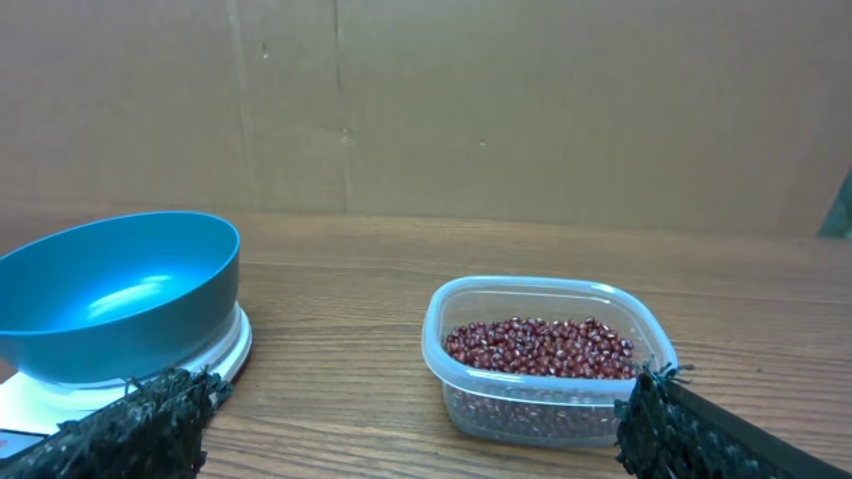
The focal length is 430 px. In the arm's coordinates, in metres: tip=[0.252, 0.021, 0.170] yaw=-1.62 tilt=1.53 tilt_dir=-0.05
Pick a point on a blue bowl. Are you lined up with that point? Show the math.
Blue bowl: at (120, 286)
Going straight down, the gripper lands: below the image
Offset right in the image: about -0.263 m
Offset up in the image: about 0.243 m
Image right, in the arm's axes = (cos(yaw), sin(yaw)) = (cos(-1.62), sin(-1.62)) = (-0.049, -0.999)
Image up, in the arm's axes = (-sin(yaw), cos(yaw)) = (0.999, -0.049)
Move = offset right * image right + offset up * image up = -0.263 * (-0.049, -0.999) + 0.243 * (0.999, -0.049) = (0.256, 0.251) m
Goal = tip + move = (0.252, 0.021) + (0.256, 0.251) = (0.508, 0.272) m
Distance to move = sqrt(0.256^2 + 0.251^2) = 0.359 m
Lined up (within 0.02 m)? 0.359 >= 0.02, so no
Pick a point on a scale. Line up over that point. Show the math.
Scale: at (40, 405)
Going straight down, the gripper lands: below the image
Offset right in the image: about -0.260 m
Offset up in the image: about 0.139 m
Image right, in the arm's axes = (cos(yaw), sin(yaw)) = (cos(-1.62), sin(-1.62)) = (-0.049, -0.999)
Image up, in the arm's axes = (-sin(yaw), cos(yaw)) = (0.999, -0.049)
Move = offset right * image right + offset up * image up = -0.260 * (-0.049, -0.999) + 0.139 * (0.999, -0.049) = (0.152, 0.253) m
Goal = tip + move = (0.252, 0.021) + (0.152, 0.253) = (0.404, 0.274) m
Distance to move = sqrt(0.152^2 + 0.253^2) = 0.295 m
Lined up before the move (within 0.02 m)? 0.295 >= 0.02, so no
